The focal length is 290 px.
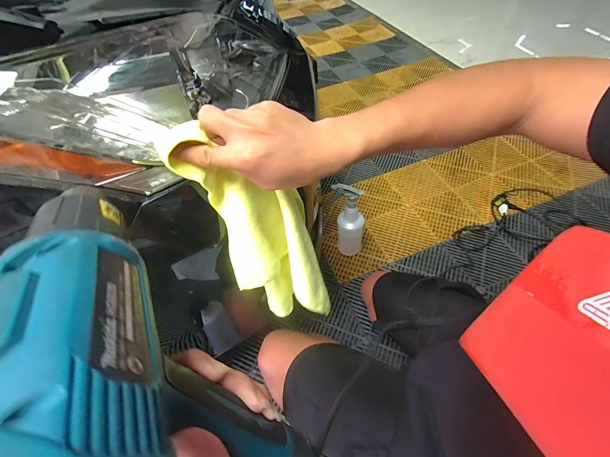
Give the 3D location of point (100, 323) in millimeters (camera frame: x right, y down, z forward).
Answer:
(-84, 39, 121)

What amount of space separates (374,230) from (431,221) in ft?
0.715

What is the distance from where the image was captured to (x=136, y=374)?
0.377 ft

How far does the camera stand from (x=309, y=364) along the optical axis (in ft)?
1.956

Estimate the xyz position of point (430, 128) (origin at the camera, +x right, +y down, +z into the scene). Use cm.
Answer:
(13.5, -10.8, 31.8)

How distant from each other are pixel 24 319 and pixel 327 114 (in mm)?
1602

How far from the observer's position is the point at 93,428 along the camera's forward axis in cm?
8.7

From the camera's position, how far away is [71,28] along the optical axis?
0.308 m

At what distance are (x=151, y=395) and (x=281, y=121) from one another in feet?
0.847

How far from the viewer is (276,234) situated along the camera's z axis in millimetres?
421

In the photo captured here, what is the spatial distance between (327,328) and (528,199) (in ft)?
2.979

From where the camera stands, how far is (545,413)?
10.2cm

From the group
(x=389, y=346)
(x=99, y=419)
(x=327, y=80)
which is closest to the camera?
(x=99, y=419)

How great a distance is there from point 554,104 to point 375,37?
2.276m

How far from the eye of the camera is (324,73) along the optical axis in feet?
6.053

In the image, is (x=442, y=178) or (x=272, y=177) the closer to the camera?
(x=272, y=177)

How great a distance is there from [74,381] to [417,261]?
1.022 m

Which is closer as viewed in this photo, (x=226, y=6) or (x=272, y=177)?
(x=272, y=177)

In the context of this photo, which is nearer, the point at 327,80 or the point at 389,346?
the point at 389,346

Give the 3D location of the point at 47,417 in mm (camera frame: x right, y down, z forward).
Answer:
(-75, 55, 86)

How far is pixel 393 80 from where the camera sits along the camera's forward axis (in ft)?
5.578

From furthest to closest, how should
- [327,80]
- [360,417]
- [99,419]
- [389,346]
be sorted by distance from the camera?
1. [327,80]
2. [389,346]
3. [360,417]
4. [99,419]

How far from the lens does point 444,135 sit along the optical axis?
330 millimetres
